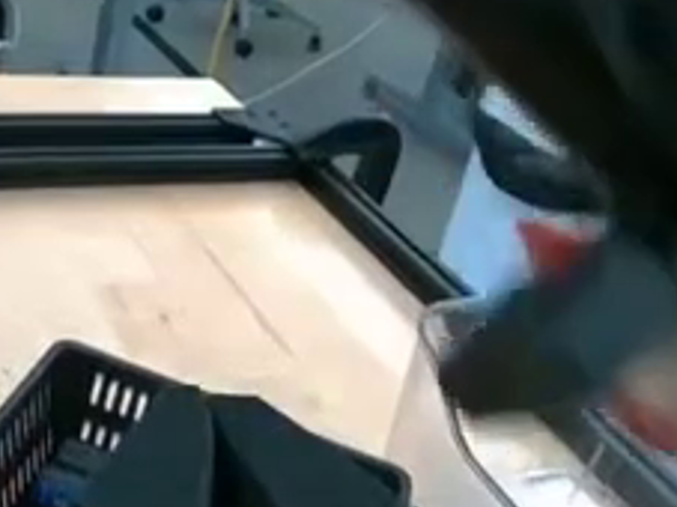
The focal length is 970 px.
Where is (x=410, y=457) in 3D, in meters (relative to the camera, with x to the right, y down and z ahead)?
(0.026, 0.082, 0.402)

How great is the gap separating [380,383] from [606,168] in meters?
0.30

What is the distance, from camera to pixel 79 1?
3186mm

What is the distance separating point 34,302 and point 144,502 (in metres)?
0.45

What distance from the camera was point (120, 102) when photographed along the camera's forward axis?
29.01 inches

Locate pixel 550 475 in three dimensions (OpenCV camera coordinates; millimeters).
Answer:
(99, 109, 510)

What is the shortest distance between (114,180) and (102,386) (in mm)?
267

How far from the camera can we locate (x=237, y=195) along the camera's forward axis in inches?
26.64

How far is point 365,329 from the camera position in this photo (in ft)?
1.89

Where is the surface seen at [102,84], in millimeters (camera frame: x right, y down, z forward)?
(-189, -136, 760)

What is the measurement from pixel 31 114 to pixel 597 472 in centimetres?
42.5

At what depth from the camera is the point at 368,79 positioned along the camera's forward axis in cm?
334.5

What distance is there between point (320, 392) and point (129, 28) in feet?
7.87

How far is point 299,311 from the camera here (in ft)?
1.87

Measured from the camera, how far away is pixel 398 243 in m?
0.65

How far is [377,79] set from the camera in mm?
3377

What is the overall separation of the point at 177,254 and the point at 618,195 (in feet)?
1.23

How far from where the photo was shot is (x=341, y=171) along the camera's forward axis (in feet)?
2.35
